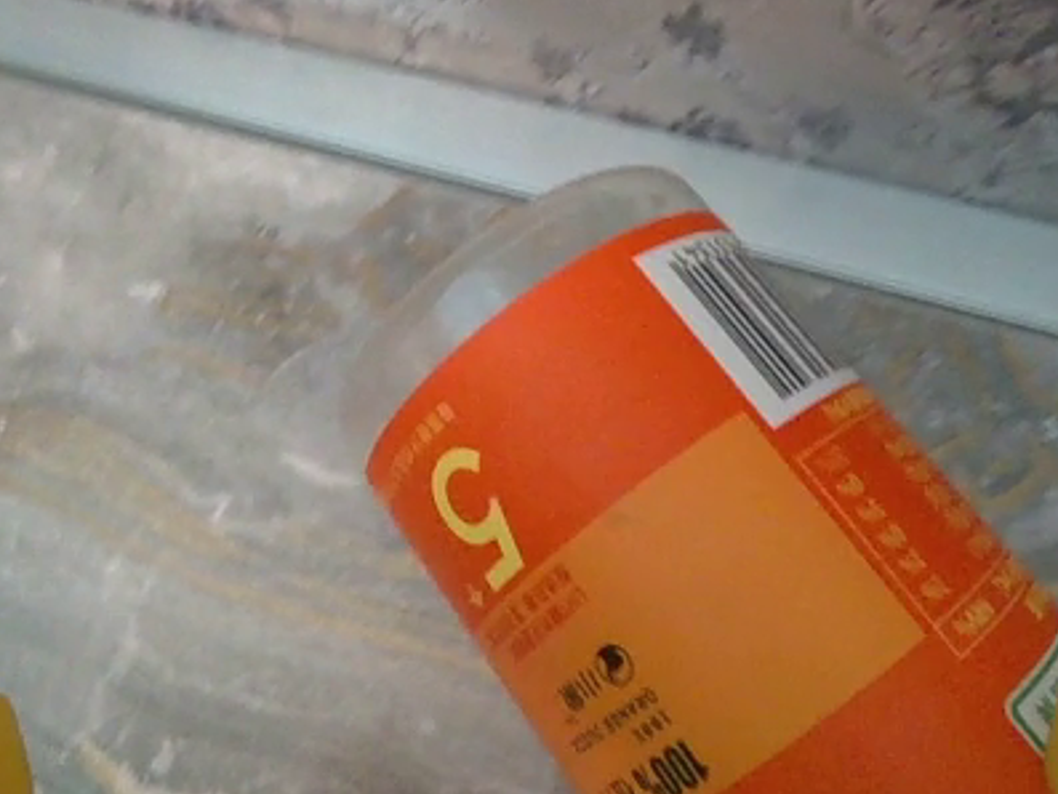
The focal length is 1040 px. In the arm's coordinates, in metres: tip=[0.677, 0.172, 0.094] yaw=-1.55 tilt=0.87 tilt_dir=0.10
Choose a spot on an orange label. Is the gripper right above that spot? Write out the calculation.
Orange label: at (736, 630)
Spot straight below the gripper: (555, 743)
Error right in the picture ≈ 0.019 m
Error up in the picture ≈ 0.010 m
Picture right, in the arm's axes = (cos(yaw), sin(yaw)) = (cos(-1.55), sin(-1.55)) = (0.021, -1.000)
Picture up, in the arm's axes = (-sin(yaw), cos(yaw)) = (1.000, 0.021)
Move = error right × picture right + error up × picture up = 0.019 × (0.021, -1.000) + 0.010 × (1.000, 0.021) = (0.010, -0.019) m
Target = tip + move = (0.677, 0.172) + (0.010, -0.019) = (0.687, 0.153) m
Distance to move = √(0.010² + (-0.019)²) = 0.021 m
Lined up (within 0.02 m)? 0.021 ≥ 0.02, so no
